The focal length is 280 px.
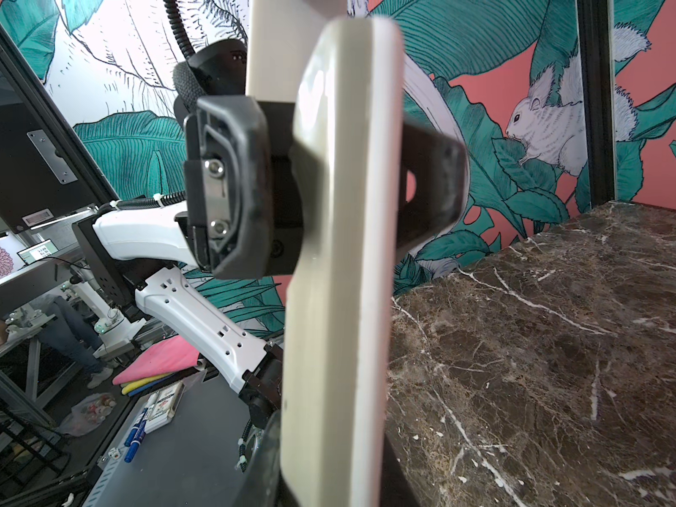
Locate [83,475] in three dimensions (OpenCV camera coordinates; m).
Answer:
(-0.518, 0.422, 0.530)

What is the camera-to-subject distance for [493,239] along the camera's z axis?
0.730 meters

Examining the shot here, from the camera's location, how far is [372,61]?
52mm

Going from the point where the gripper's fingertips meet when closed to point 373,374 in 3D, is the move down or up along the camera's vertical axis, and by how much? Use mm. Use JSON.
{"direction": "up", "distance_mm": 31}

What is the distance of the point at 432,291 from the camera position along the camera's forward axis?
638 millimetres

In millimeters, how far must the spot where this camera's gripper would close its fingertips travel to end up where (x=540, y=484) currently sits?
340

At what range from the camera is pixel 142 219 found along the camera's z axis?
0.288 m

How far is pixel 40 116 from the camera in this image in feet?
1.741

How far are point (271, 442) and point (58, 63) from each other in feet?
2.523

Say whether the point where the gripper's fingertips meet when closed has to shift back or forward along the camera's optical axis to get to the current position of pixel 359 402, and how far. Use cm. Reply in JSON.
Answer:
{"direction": "back", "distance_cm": 3.7}

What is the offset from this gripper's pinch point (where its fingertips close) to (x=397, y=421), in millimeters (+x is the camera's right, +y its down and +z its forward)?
(93, 176, 321)

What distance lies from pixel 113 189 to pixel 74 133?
0.116 meters

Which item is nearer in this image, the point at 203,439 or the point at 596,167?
the point at 203,439

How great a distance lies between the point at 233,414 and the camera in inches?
21.52

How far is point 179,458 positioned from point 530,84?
981 millimetres

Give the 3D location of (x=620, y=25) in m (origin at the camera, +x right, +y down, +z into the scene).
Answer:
(0.512, -0.390, 0.570)

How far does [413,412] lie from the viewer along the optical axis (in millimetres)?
416

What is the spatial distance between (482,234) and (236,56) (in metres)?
0.684

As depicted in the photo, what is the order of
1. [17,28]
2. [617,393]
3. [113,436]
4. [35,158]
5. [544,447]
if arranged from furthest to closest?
[113,436] > [35,158] > [17,28] > [617,393] > [544,447]

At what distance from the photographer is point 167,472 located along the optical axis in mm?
484

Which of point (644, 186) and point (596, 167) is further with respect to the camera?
point (596, 167)

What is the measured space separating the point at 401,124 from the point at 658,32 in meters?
0.774

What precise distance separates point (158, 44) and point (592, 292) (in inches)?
33.40

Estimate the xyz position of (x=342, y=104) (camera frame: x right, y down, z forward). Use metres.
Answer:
(0.001, -0.024, 0.051)

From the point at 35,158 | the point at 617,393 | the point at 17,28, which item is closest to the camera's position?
the point at 617,393

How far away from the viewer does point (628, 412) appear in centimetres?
32.4
